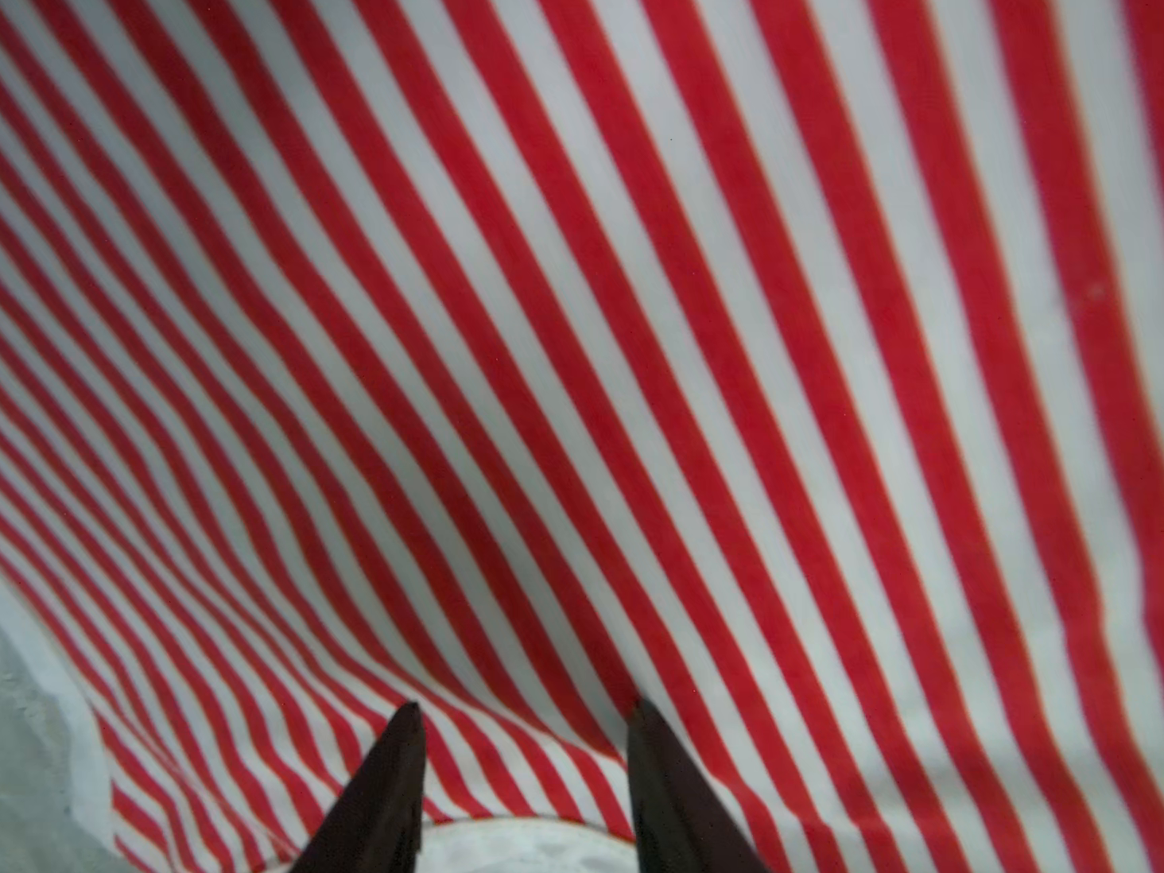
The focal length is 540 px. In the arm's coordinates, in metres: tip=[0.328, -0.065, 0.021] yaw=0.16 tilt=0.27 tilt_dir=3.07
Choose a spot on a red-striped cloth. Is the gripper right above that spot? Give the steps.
Red-striped cloth: at (521, 327)
Spot straight below the gripper: (534, 673)
Offset right in the picture ≈ -0.003 m
Offset up in the picture ≈ 0.064 m
Picture right, in the arm's axes = (cos(yaw), sin(yaw)) = (cos(0.16), sin(0.16)) = (0.987, 0.159)
Picture up, in the arm's axes = (-sin(yaw), cos(yaw)) = (-0.159, 0.987)
Move = offset right * picture right + offset up * picture up = -0.003 * (0.987, 0.159) + 0.064 * (-0.159, 0.987) = (-0.013, 0.063) m
Goal = tip + move = (0.328, -0.065) + (-0.013, 0.063) = (0.315, -0.002) m
Distance to move = sqrt((-0.013)^2 + 0.063^2) = 0.064 m
Lined up (within 0.02 m)? 0.064 >= 0.02, so no
